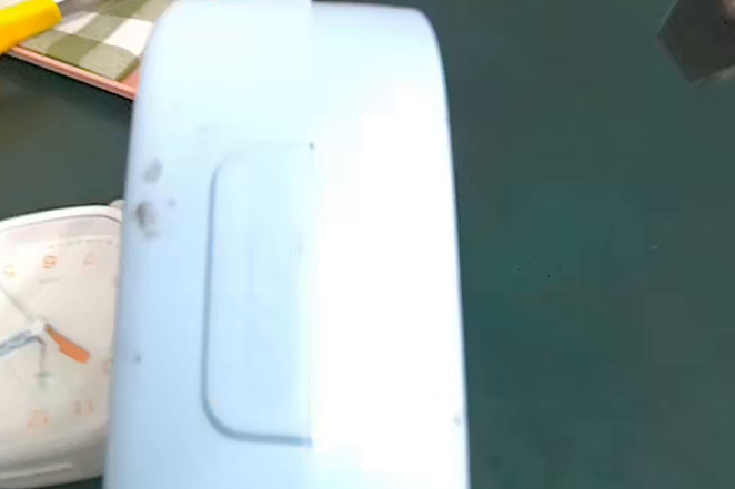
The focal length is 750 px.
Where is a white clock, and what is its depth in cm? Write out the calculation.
Position in the image: (13, 336)
Edges: (3, 487), (19, 216)
Apparent size = √((19 − 3)² + (487 − 216)²) = 271 px
Real size ≈ 9.2 cm
Distance = focal length × real size ÷ apparent size = 750 × 9.2 ÷ 271 = 25.5 cm
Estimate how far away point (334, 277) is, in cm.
8.0
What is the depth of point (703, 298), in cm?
28.4
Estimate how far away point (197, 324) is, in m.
0.080
